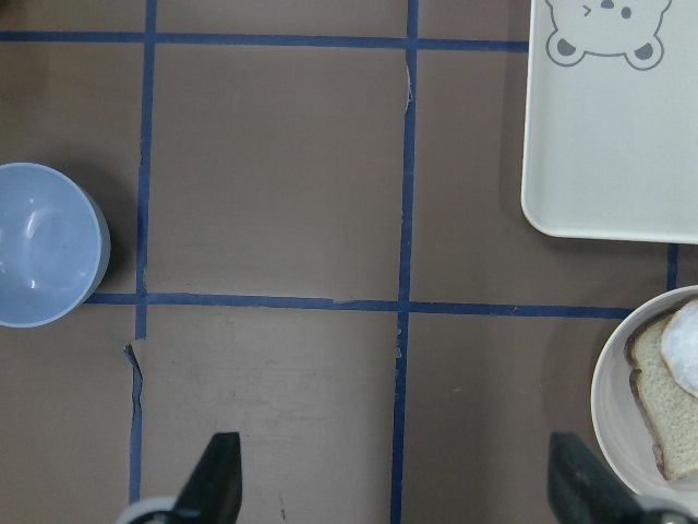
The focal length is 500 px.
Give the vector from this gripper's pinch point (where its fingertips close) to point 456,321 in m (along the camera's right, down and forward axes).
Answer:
(0.082, -0.003, 0.299)

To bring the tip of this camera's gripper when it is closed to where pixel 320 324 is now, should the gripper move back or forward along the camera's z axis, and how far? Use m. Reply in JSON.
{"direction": "forward", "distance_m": 0.301}

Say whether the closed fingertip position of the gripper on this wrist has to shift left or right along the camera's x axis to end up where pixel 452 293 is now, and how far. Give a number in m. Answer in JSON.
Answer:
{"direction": "right", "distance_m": 0.078}

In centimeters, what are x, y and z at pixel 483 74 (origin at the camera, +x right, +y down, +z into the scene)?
(11.8, -16.9, 45.8)

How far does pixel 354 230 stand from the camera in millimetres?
461

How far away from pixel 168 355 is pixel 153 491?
0.418 feet

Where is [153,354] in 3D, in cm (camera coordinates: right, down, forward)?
(-18.5, 8.6, 46.4)

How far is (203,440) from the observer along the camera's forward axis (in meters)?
0.464

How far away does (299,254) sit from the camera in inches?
18.19

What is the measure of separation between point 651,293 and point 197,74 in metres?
0.460

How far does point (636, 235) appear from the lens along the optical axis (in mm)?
453

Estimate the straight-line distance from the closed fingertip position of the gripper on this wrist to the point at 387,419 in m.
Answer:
0.313

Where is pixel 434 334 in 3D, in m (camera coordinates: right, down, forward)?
(0.074, 0.067, 0.460)

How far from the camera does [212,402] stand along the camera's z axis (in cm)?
46.4

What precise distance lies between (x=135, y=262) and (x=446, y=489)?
353 millimetres

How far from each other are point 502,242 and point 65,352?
0.414 meters

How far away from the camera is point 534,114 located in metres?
0.457

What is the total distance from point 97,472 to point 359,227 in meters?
0.331

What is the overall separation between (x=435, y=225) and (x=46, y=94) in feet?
1.246

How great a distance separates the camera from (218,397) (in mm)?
463

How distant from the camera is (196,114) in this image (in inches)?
18.24

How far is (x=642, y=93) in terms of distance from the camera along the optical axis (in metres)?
0.454
